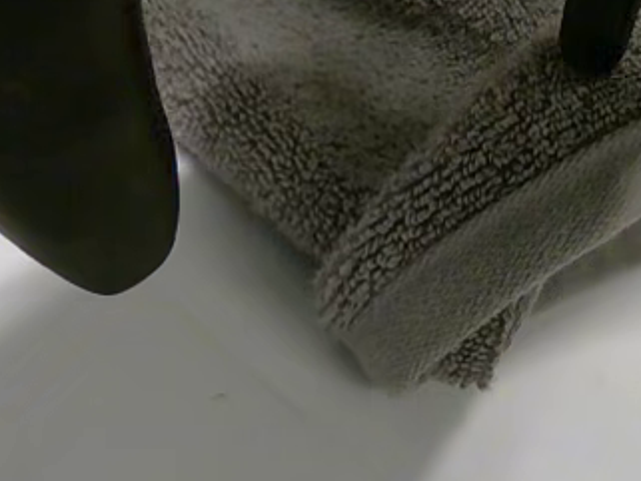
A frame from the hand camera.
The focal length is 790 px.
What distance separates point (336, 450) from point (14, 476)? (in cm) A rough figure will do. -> 7
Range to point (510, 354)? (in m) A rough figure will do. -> 0.22
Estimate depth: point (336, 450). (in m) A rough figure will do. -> 0.18
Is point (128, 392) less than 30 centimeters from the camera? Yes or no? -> yes
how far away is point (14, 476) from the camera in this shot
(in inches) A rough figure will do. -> 6
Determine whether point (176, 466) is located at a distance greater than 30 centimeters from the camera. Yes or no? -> no
